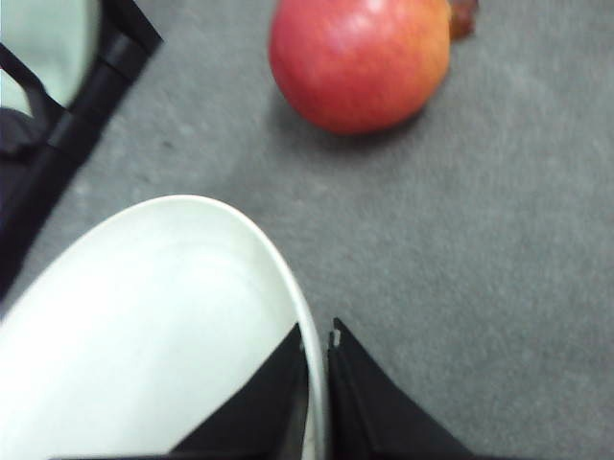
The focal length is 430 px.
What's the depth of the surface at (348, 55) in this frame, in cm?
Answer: 16.4
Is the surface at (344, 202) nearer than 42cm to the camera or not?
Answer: yes
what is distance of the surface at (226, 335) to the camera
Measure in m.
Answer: 0.164
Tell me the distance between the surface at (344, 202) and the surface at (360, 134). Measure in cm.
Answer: 3.9
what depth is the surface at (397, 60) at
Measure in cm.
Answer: 16.5
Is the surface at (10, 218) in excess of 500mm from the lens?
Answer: no
